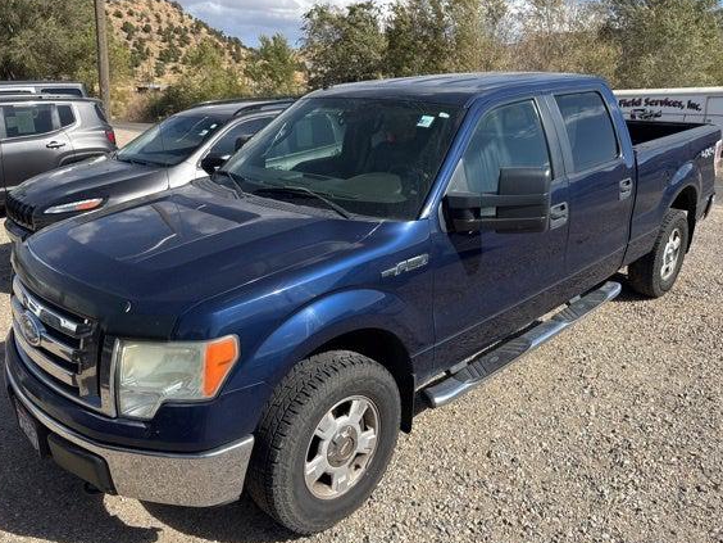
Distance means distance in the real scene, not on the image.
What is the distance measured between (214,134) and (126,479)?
475 centimetres

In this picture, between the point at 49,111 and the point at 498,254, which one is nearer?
the point at 498,254

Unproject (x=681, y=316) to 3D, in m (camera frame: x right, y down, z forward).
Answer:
(2.55, 0.36, 5.24)

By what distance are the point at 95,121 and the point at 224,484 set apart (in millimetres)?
8157

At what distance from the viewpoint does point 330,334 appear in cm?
260

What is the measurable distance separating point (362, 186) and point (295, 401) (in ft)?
4.04

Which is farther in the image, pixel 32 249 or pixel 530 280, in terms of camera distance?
pixel 530 280

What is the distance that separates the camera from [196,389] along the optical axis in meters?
2.33

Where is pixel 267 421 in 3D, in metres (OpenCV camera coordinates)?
(-0.36, 0.57, 2.48)

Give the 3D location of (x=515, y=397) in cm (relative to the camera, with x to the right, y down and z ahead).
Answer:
(94, 76, 399)

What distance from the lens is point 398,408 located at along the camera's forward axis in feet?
9.69

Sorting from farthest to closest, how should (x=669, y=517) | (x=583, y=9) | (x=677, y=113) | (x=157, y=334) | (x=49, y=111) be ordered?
(x=583, y=9) → (x=677, y=113) → (x=49, y=111) → (x=669, y=517) → (x=157, y=334)

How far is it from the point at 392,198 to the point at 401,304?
21.8 inches

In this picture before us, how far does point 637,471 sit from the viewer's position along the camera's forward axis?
10.6 feet

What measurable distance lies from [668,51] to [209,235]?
3362 centimetres

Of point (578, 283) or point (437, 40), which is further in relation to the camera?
point (437, 40)

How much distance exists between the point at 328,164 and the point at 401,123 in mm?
447

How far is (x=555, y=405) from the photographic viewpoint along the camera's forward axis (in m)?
3.90

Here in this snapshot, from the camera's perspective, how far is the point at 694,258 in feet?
22.7

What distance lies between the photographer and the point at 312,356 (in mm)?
2653

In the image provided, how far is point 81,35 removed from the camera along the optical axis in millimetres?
34269

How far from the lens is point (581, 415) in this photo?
379cm

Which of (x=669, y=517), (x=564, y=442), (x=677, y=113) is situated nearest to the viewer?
(x=669, y=517)
